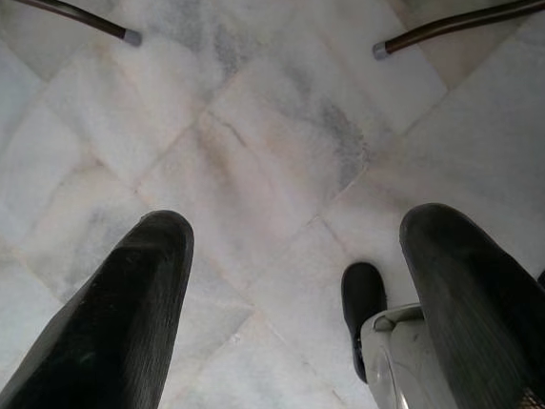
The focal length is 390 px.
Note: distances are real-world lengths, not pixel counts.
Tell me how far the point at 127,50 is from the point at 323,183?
448mm

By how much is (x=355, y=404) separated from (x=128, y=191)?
54.2 cm

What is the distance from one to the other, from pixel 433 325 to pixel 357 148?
600 mm

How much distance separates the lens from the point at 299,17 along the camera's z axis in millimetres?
692

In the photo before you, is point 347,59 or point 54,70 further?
point 54,70

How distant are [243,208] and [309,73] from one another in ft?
0.863

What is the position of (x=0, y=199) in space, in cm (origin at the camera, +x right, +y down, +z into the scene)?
(-53.0, -0.9, 75.1)

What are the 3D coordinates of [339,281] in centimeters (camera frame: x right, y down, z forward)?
(11.3, 12.9, 64.5)

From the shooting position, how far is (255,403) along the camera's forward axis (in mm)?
652

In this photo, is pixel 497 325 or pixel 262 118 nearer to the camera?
pixel 497 325

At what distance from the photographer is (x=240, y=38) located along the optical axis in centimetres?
70.6

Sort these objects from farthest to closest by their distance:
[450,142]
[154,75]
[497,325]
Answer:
[154,75]
[450,142]
[497,325]

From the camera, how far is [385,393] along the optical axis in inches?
12.76

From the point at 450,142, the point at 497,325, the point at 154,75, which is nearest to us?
the point at 497,325

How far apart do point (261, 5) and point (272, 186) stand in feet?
1.090

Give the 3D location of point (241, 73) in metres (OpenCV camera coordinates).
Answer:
(-0.056, -0.236, 0.702)

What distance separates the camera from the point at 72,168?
2.399 feet

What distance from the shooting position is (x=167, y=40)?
2.379ft

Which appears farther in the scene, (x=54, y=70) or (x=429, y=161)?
(x=54, y=70)

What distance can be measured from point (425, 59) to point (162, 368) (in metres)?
0.705

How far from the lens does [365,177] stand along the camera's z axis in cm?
65.5

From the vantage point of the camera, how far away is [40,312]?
28.57 inches

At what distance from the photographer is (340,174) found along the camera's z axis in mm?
660
